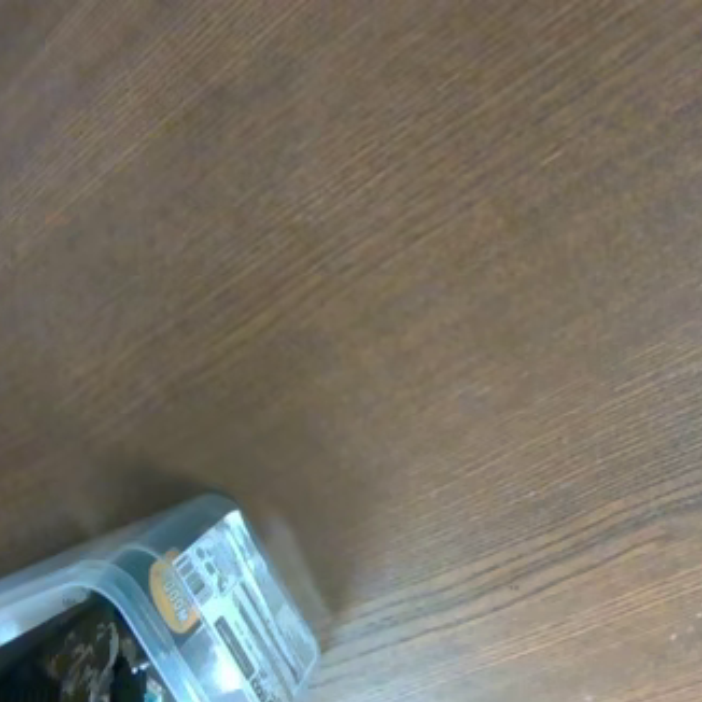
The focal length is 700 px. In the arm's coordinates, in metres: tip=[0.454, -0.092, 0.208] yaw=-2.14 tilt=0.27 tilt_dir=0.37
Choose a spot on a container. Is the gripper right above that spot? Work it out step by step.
Container: at (179, 569)
Going straight down, the gripper lands at: (568, 337)
Gap right in the image ~ -0.152 m
Gap up in the image ~ -0.093 m
Image right, in the arm's axes = (cos(yaw), sin(yaw)) = (cos(-2.14), sin(-2.14)) = (-0.539, -0.842)
Image up, in the arm's axes = (-sin(yaw), cos(yaw)) = (0.842, -0.539)
Move = gap right * image right + gap up * image up = -0.152 * (-0.539, -0.842) + (-0.093) * (0.842, -0.539) = (0.004, 0.178) m
Target = tip + move = (0.454, -0.092) + (0.004, 0.178) = (0.458, 0.086) m
Length of the move = sqrt(0.004**2 + 0.178**2) = 0.178 m
Lined up (within 0.02 m)? 0.178 >= 0.02, so no
